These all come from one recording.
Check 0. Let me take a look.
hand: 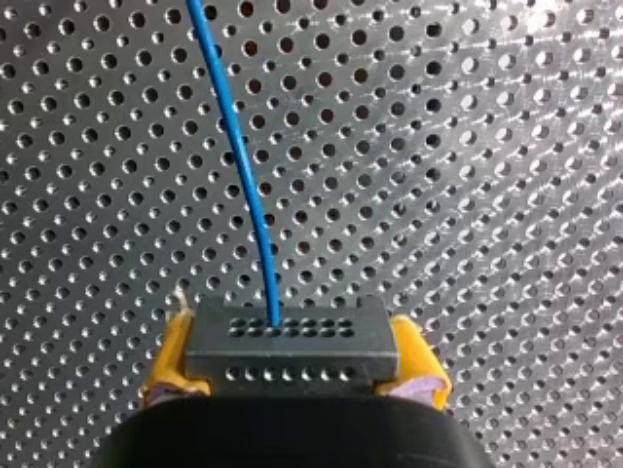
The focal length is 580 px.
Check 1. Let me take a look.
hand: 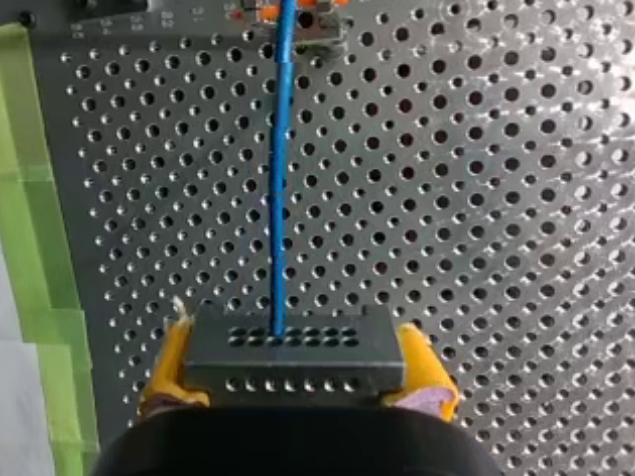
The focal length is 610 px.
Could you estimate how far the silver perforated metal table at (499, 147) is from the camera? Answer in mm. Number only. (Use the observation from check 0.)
348

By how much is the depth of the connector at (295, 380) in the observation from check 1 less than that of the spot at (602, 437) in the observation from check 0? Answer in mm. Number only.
308

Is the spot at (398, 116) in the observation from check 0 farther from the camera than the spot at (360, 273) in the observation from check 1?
No

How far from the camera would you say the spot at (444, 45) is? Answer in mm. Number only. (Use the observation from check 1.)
360

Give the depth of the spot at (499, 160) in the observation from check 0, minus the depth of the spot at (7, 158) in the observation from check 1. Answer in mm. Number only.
-54

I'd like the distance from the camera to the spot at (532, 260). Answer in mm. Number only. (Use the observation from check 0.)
374

